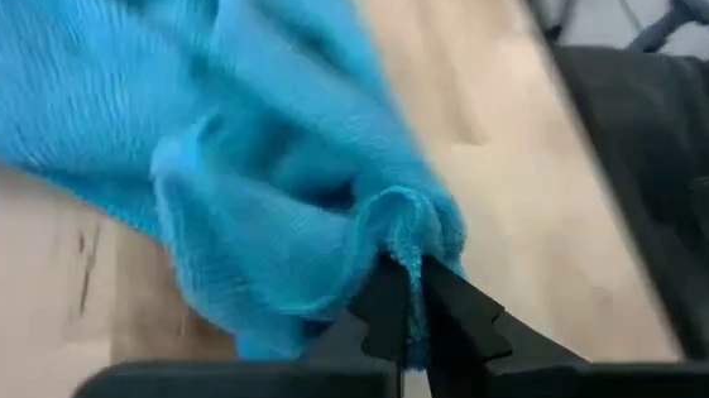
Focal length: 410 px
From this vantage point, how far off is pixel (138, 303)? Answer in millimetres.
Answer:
Looks like 120 mm.
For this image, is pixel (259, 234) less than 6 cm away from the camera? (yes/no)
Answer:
No.
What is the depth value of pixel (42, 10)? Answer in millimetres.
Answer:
I'd say 126 mm.
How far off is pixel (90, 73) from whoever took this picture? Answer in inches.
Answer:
Close to 4.9 in.
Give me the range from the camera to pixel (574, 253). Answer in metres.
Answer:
Approximately 0.190 m.
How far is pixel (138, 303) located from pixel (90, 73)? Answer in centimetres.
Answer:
Roughly 6.9 cm in a straight line.
